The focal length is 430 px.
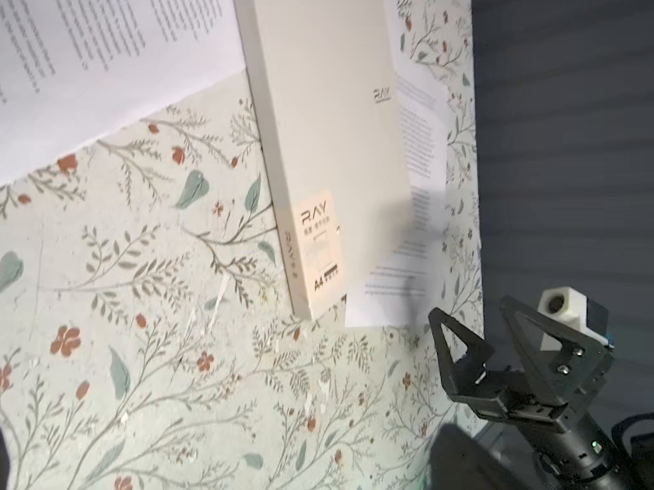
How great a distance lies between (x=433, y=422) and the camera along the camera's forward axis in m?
0.614

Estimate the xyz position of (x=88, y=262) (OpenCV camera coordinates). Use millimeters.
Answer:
(-135, 10, 222)

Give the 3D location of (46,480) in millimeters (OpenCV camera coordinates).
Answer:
(-149, 119, 210)

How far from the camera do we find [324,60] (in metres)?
0.388

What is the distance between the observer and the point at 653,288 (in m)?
0.709

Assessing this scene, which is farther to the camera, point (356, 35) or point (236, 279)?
point (356, 35)

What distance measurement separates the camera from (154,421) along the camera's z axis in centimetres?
26.4

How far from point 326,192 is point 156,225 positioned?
168 millimetres

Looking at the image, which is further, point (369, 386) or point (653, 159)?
point (653, 159)

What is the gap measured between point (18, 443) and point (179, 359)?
10.4 cm

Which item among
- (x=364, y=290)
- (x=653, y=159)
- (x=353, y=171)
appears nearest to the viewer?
(x=353, y=171)

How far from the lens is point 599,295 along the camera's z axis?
74.2cm

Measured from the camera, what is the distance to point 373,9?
0.466 meters

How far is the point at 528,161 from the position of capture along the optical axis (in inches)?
30.21

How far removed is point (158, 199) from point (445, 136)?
471mm

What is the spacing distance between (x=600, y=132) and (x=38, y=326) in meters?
0.759

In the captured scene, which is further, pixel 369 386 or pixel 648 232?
pixel 648 232

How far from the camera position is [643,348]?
28.48 inches

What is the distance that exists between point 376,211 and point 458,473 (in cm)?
38.6

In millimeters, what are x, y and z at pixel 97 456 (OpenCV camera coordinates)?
(-132, 115, 233)

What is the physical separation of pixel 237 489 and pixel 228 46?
0.313m

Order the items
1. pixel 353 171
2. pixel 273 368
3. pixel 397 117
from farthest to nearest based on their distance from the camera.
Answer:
pixel 397 117 → pixel 353 171 → pixel 273 368

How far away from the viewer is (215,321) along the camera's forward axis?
304 mm
